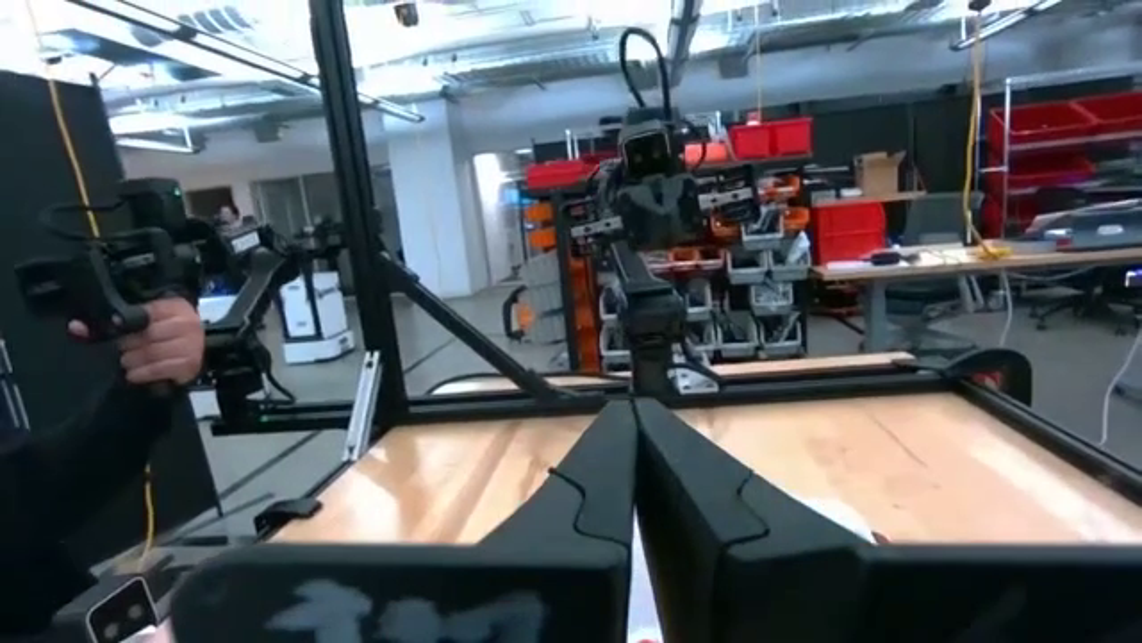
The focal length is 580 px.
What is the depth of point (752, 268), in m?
2.242
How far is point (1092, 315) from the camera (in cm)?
353.4
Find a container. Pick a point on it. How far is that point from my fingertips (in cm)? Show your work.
Where the fingertips would meet: at (629, 422), depth ≈ 10.9 cm
Container: at (846, 224), depth ≈ 233.8 cm
Ahead = object depth − fingertip depth = 233.8 − 10.9 = 222.9 cm
Right of the fingertips ≈ 109.9 cm
Down from the fingertips ≈ -42.5 cm
Straight-line distance = √(ahead² + right² + down²) = √(222.9² + 109.9² + (-42.5)²) = 252.1 cm
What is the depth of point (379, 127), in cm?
499.7
